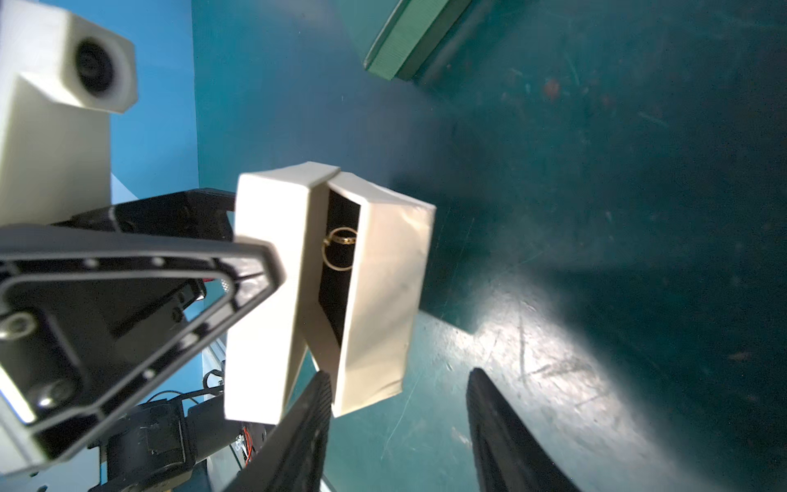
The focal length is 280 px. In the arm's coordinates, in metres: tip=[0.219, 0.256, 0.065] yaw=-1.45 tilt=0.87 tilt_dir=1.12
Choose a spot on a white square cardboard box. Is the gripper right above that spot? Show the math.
White square cardboard box: pixel (348, 313)
Spot straight below the gripper: (486, 346)
Gap right in the picture ~ -0.021 m
Gap up in the picture ~ 0.024 m
Picture right, in the arm's axes = (cos(yaw), sin(yaw)) = (cos(-1.45), sin(-1.45)) = (0.121, -0.993)
Picture up, in the arm's axes = (-sin(yaw), cos(yaw)) = (0.993, 0.121)
Move = gap right * picture right + gap up * picture up = -0.021 * (0.121, -0.993) + 0.024 * (0.993, 0.121) = (0.021, 0.024) m
Goal = tip + move = (0.219, 0.256) + (0.021, 0.024) = (0.240, 0.280) m
Distance to move = sqrt(0.021**2 + 0.024**2) = 0.032 m
Lined up (within 0.02 m)? 0.032 >= 0.02, so no
